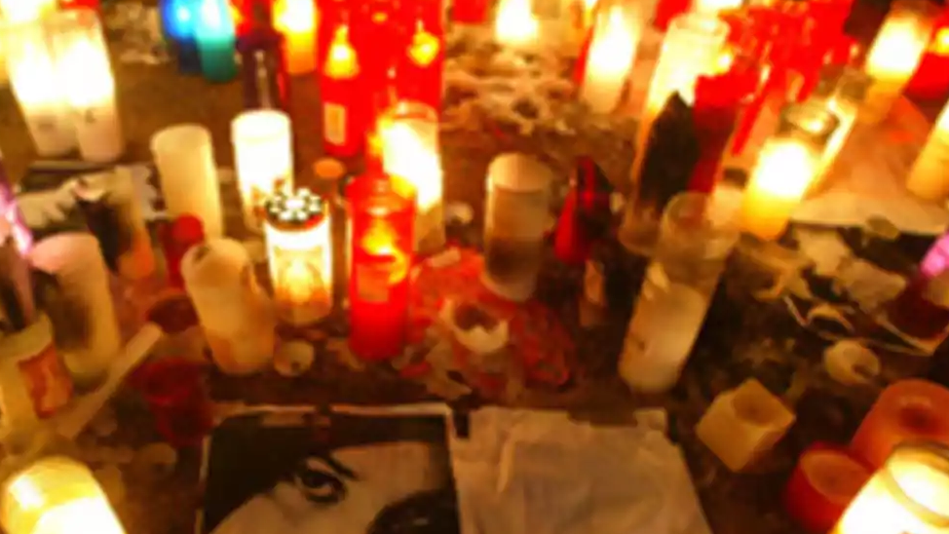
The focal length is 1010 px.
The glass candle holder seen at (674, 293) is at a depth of 862 millimetres.
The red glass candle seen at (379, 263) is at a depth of 885 millimetres.
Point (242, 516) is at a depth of 843 millimetres.
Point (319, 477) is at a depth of 871 millimetres.
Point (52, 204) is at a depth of 1132 millimetres.
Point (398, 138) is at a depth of 1001 millimetres.
